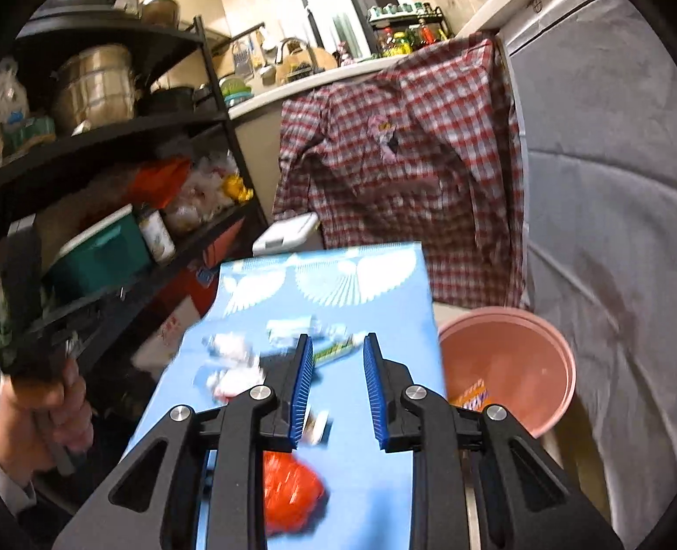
Does the gap between the lens and the point at x=297, y=394 exceed 4.6 cm? Write 1 for yes and 0 for no.
1
How far away does the point at x=323, y=200 sit from the point where this was shot (centimeters)? Digits only.
91.9
Less than 200 cm from the camera: is that where the point at x=194, y=231 is? Write 1 for yes and 0 for no.
1
how far away is the point at x=451, y=155 from the camera in this shot
[centimeters] Digits only.
54.4
Is the camera more than 40 cm away from the point at x=370, y=115? Write 1 for yes and 0 for no.
1
So how far away from us is the point at x=437, y=299 in this picture (centimeters)? Digits only.
87.0
depth of the point at x=538, y=267
[centimeters] Digits only.
41.4
